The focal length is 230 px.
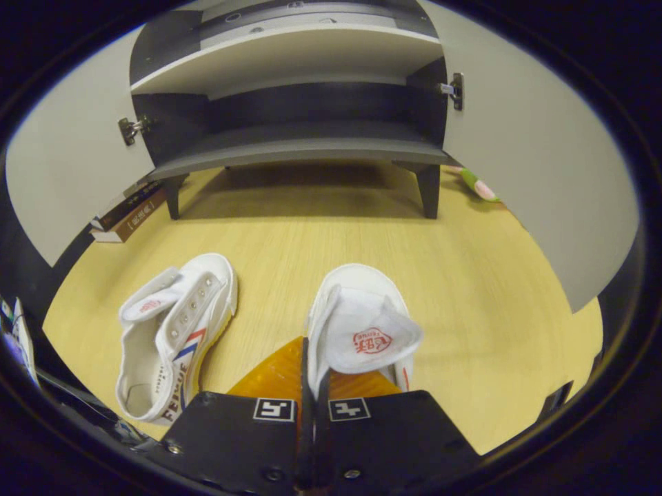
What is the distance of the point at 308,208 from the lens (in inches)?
16.02

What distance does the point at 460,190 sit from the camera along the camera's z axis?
46.5 centimetres

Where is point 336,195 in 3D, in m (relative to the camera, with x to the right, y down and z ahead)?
(0.012, -0.122, 0.441)

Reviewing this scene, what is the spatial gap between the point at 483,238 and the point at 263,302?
38.7cm

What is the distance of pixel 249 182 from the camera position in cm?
50.5

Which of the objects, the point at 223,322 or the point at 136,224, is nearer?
the point at 223,322

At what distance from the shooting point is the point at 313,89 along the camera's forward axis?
15.67 inches

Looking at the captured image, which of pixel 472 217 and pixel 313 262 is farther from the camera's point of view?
pixel 472 217

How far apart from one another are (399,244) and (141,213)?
1.954 ft

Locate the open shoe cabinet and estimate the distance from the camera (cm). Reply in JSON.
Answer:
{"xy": [294, 148], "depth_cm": 29.2}

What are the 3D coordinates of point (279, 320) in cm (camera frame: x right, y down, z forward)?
(-5.8, 9.6, 23.9)

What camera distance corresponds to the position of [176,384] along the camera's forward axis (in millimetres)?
118

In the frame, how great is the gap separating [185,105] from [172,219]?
1.003 ft

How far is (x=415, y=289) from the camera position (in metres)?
0.266

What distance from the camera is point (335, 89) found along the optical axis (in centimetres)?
39.6

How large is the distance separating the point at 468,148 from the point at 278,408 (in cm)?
31.5

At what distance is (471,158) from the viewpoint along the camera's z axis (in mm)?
207

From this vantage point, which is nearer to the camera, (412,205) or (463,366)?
(463,366)
